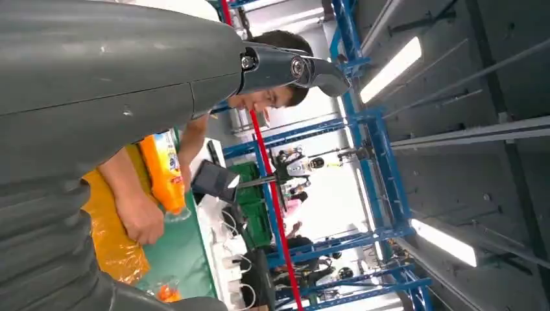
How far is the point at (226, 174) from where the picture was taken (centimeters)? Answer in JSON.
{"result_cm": 97.5}
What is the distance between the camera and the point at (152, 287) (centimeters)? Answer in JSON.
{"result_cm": 55.4}
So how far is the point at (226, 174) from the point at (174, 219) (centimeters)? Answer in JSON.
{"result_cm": 28.7}
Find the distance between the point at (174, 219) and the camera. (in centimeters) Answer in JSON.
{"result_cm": 72.1}
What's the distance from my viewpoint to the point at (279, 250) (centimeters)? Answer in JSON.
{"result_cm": 250.2}
